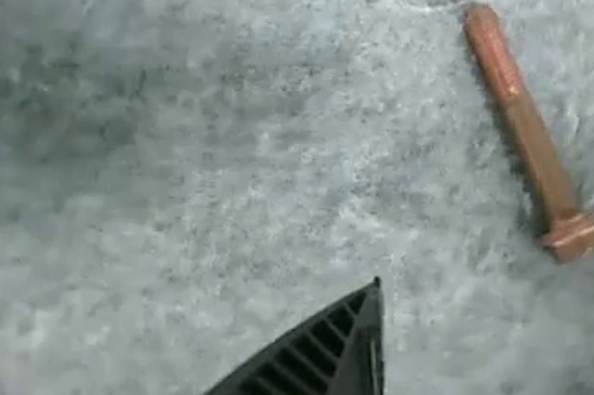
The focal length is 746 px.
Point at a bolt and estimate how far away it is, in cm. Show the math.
Location: (528, 131)
Endpoints: (464, 17), (582, 253)
Size in the image = √((582 - 464)² + (253 - 17)²) = 264 px
True size ≈ 7.3 cm
Depth = focal length · true size / size in the image = 746 · 7.3 / 264 = 20.6 cm
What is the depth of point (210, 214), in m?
0.20
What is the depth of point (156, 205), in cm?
19.3
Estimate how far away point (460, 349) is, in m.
0.20
